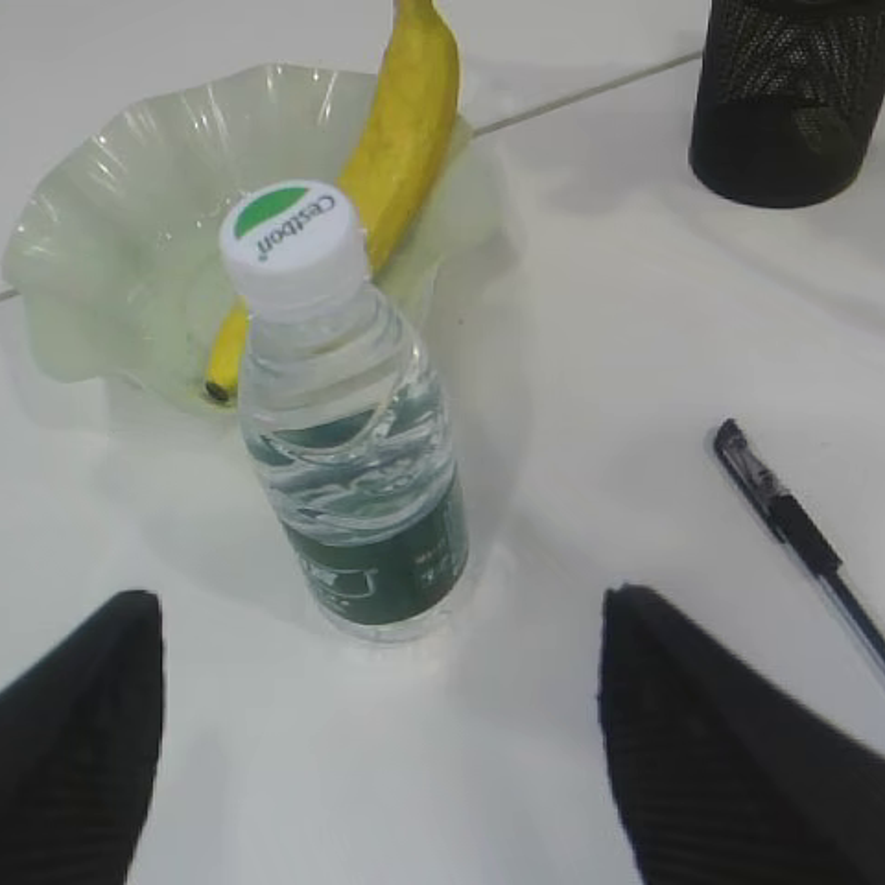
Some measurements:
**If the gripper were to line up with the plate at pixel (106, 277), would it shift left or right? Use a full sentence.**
From the hand's current position, the plate at pixel (106, 277) is to the left.

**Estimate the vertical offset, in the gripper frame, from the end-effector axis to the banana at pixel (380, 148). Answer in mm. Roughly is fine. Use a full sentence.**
The gripper's vertical error to the banana at pixel (380, 148), expressed in its own frame, is 37 mm up.

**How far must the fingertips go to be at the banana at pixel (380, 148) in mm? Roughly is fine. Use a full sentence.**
The straight-line distance between the gripper tips and the banana at pixel (380, 148) is 322 mm.

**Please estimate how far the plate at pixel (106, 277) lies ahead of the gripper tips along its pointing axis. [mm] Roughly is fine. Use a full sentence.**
The forward offset of the plate at pixel (106, 277) from the gripper's fingertips along the tool axis is 332 mm.

